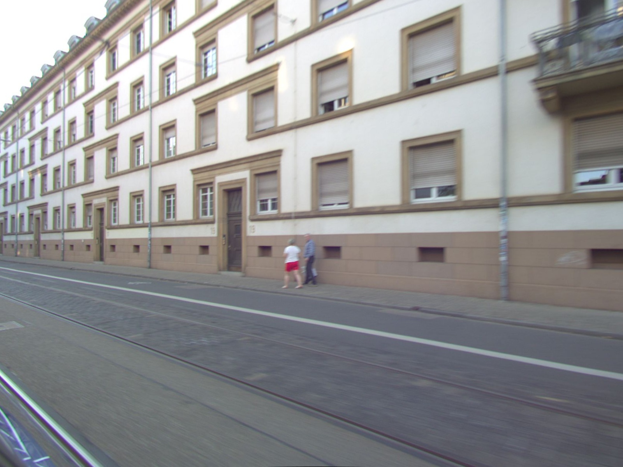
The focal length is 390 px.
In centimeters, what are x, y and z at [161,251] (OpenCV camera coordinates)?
(-781, 95, 2041)

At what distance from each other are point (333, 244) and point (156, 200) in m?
12.2

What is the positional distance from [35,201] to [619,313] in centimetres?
4251

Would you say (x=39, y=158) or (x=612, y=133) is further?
(x=39, y=158)

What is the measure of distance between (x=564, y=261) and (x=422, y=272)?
3386mm

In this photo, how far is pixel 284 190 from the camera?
14.4 metres

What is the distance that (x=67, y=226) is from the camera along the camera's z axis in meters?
30.2

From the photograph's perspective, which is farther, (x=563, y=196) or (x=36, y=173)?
(x=36, y=173)

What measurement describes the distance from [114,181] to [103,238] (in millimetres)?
3750

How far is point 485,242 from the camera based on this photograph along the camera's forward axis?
31.6 feet

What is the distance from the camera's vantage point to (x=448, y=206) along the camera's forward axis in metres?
10.2

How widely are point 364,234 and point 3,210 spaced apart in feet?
160

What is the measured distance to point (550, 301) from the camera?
8.68 metres

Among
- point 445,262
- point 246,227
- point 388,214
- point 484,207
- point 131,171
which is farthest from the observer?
point 131,171

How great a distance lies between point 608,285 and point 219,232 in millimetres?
13689

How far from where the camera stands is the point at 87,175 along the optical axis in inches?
1103

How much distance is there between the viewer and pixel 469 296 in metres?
9.77

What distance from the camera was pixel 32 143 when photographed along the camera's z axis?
37045 mm

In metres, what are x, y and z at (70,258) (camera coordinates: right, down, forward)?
(-18.20, 1.85, 29.70)

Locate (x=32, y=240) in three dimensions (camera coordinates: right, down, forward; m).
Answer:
(-25.86, 0.60, 36.48)

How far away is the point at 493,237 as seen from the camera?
31.2 feet

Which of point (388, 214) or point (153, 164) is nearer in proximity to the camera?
point (388, 214)

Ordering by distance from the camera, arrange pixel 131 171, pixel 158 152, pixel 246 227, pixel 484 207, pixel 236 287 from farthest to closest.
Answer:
pixel 131 171, pixel 158 152, pixel 246 227, pixel 236 287, pixel 484 207
